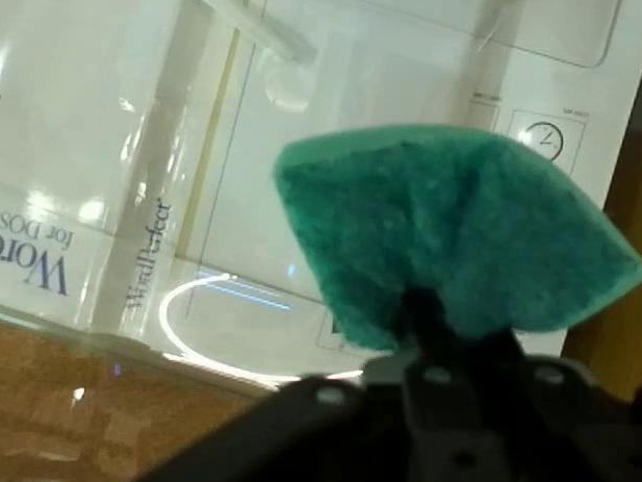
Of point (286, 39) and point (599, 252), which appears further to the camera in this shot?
point (286, 39)

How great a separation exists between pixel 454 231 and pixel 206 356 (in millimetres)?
223

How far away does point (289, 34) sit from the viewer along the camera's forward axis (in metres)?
0.353

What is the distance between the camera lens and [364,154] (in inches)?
6.02

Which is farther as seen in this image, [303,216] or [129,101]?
[129,101]

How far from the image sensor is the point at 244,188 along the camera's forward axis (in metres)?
0.354

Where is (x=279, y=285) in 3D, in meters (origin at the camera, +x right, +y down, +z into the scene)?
(-0.020, 0.021, 0.356)

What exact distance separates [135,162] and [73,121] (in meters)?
0.034

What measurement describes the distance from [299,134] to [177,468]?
0.265m

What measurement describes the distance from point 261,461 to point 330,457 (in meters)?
0.016

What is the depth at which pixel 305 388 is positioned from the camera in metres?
0.120

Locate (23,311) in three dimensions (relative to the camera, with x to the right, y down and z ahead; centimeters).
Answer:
(-13.8, 3.3, 34.9)

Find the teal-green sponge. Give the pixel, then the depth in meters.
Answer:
[468, 213], 0.153 meters

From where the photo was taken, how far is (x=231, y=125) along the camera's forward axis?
1.156 ft

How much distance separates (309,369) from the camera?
357mm

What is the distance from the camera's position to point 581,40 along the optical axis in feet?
1.205

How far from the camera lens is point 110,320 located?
35.1 centimetres

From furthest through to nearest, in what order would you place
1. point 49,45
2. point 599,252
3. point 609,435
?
point 49,45 > point 599,252 > point 609,435
